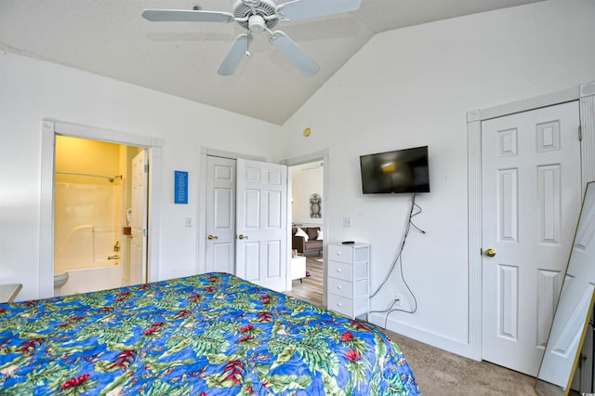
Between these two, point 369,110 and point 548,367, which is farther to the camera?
point 369,110

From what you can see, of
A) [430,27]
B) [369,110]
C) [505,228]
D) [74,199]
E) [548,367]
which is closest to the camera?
[548,367]

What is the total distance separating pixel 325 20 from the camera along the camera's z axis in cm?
267

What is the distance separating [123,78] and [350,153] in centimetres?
262

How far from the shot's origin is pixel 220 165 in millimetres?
3705

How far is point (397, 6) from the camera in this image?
8.17 feet

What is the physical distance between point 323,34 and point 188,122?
188 centimetres

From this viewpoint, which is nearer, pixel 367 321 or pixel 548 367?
pixel 548 367

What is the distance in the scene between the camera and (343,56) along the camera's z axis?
10.8 feet

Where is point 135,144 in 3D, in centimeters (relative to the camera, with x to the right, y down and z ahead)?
(-177, -58, 298)

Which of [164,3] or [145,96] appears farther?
[145,96]

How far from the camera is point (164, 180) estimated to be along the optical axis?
3.16m

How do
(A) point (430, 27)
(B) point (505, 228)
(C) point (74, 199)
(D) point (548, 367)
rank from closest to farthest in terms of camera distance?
(D) point (548, 367) < (B) point (505, 228) < (A) point (430, 27) < (C) point (74, 199)

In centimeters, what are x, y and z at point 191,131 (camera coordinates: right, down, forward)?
(-133, -83, 341)

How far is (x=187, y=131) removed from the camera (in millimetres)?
3375

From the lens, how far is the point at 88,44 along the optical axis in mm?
2385

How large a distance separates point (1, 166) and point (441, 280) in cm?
398

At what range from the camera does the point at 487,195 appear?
7.57ft

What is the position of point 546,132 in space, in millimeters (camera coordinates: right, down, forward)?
(1857, -489, 2035)

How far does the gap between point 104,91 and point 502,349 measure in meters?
4.32

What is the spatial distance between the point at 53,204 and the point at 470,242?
3.79 m

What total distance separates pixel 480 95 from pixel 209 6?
2.41 metres

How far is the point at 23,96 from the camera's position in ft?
7.87
